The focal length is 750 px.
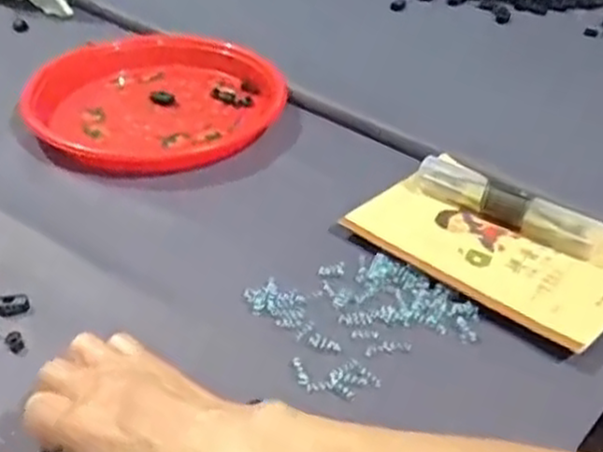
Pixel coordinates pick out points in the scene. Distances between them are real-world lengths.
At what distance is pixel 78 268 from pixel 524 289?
0.33m

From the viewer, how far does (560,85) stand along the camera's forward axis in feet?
3.61

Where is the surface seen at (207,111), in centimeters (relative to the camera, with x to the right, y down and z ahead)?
(-9.8, -11.8, 77.9)

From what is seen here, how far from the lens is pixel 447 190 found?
24.85 inches

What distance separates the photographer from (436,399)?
48.7cm

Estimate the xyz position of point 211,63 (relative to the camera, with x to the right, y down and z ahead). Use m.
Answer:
(-0.100, -0.181, 0.843)

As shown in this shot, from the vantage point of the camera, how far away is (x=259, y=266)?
0.57 m

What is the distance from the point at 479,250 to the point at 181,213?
0.24 m

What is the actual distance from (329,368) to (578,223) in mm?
234

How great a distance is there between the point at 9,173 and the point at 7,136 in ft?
0.27

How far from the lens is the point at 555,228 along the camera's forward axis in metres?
0.59

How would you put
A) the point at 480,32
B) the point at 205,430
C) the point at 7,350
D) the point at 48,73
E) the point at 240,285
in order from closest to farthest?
the point at 205,430 < the point at 7,350 < the point at 240,285 < the point at 48,73 < the point at 480,32

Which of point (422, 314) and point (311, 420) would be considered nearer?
point (311, 420)

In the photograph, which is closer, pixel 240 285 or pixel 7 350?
pixel 7 350

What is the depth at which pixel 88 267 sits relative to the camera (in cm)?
57.1

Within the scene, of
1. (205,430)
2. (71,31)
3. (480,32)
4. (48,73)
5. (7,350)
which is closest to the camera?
(205,430)

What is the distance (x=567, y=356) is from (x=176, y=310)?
267 millimetres

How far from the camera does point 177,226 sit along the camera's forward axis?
600 mm

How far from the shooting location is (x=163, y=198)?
2.064 feet

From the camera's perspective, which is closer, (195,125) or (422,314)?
(422,314)

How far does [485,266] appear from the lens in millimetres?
570

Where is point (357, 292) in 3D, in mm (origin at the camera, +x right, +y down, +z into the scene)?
(42, 50, 558)

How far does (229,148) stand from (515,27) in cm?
51.8
